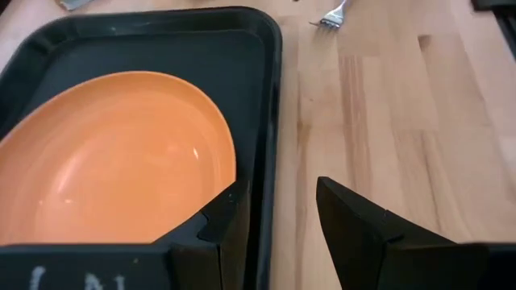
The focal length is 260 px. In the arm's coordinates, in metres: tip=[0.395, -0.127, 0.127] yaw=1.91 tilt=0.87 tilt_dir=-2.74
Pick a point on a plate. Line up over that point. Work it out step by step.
Plate: at (117, 157)
Spot straight below the gripper: (284, 243)
Offset right in the image ~ -0.168 m
Offset up in the image ~ 0.088 m
Image right, in the arm's axes = (cos(yaw), sin(yaw)) = (cos(1.91), sin(1.91)) = (-0.333, 0.943)
Image up, in the arm's axes = (-sin(yaw), cos(yaw)) = (-0.943, -0.333)
Move = offset right * image right + offset up * image up = -0.168 * (-0.333, 0.943) + 0.088 * (-0.943, -0.333) = (-0.027, -0.188) m
Goal = tip + move = (0.395, -0.127) + (-0.027, -0.188) = (0.368, -0.315) m
Length of the move = sqrt((-0.027)**2 + (-0.188)**2) = 0.190 m
Lined up to begin with (within 0.02 m)? 0.190 >= 0.02, so no
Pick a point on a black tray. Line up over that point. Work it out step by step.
Black tray: at (214, 47)
Spot straight below the gripper: (284, 243)
Offset right in the image ~ -0.077 m
Offset up in the image ~ 0.237 m
Image right, in the arm's axes = (cos(yaw), sin(yaw)) = (cos(1.91), sin(1.91)) = (-0.333, 0.943)
Image up, in the arm's axes = (-sin(yaw), cos(yaw)) = (-0.943, -0.333)
Move = offset right * image right + offset up * image up = -0.077 * (-0.333, 0.943) + 0.237 * (-0.943, -0.333) = (-0.198, -0.152) m
Goal = tip + move = (0.395, -0.127) + (-0.198, -0.152) = (0.197, -0.279) m
Length of the move = sqrt((-0.198)**2 + (-0.152)**2) = 0.250 m
Lined up to begin with (within 0.02 m)? 0.250 >= 0.02, so no
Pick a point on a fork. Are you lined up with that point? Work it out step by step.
Fork: at (332, 20)
Spot straight below the gripper: (284, 243)
Offset right in the image ~ 0.073 m
Offset up in the image ~ 0.262 m
Image right, in the arm's axes = (cos(yaw), sin(yaw)) = (cos(1.91), sin(1.91)) = (-0.333, 0.943)
Image up, in the arm's axes = (-sin(yaw), cos(yaw)) = (-0.943, -0.333)
Move = offset right * image right + offset up * image up = 0.073 * (-0.333, 0.943) + 0.262 * (-0.943, -0.333) = (-0.271, -0.018) m
Goal = tip + move = (0.395, -0.127) + (-0.271, -0.018) = (0.124, -0.145) m
Length of the move = sqrt((-0.271)**2 + (-0.018)**2) = 0.272 m
Lined up (within 0.02 m)? 0.272 >= 0.02, so no
